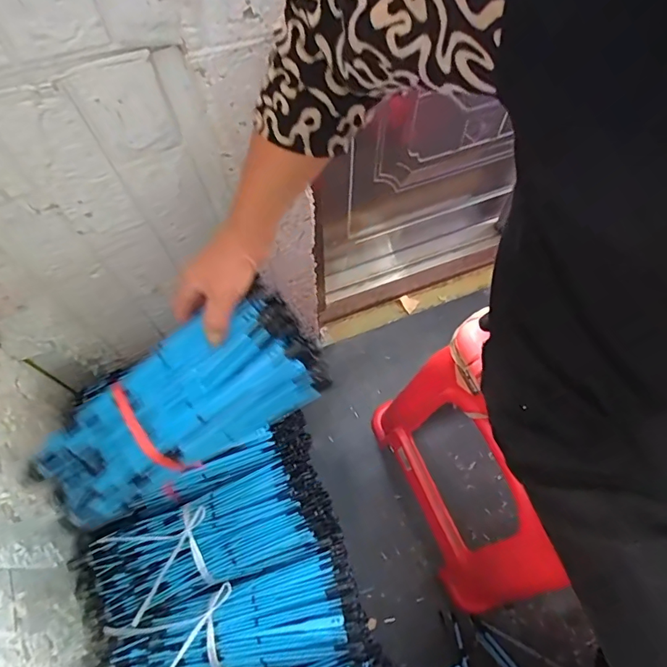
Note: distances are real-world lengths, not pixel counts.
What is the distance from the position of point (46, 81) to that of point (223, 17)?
160 mm

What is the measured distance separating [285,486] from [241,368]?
235mm

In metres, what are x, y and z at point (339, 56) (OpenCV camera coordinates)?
(0.004, -0.174, 0.300)

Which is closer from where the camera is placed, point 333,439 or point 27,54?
point 27,54

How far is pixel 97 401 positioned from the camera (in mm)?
477

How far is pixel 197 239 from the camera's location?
63.2cm

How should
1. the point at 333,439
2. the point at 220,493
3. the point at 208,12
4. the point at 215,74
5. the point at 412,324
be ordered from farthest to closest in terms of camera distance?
1. the point at 412,324
2. the point at 333,439
3. the point at 220,493
4. the point at 215,74
5. the point at 208,12

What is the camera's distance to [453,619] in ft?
2.692

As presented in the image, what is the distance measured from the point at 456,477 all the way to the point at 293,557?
422mm

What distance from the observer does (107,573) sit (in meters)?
0.608

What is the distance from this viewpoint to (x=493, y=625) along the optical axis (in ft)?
2.645

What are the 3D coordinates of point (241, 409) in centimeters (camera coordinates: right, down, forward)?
(-8.9, 7.4, 46.2)

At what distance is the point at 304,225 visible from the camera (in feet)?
2.143

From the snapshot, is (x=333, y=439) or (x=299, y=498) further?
(x=333, y=439)

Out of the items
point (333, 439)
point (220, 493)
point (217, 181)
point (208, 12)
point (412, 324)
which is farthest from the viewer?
point (412, 324)

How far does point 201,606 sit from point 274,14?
0.655 m

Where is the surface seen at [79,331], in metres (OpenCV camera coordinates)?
(-0.372, -0.003, 0.700)

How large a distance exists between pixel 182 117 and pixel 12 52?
14.4cm

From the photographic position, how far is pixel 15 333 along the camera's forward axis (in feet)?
2.106

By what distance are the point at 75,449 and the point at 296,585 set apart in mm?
312

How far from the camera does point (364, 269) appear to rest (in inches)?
43.56

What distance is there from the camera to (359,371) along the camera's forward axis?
1.000 metres

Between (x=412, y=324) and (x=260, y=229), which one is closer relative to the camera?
(x=260, y=229)
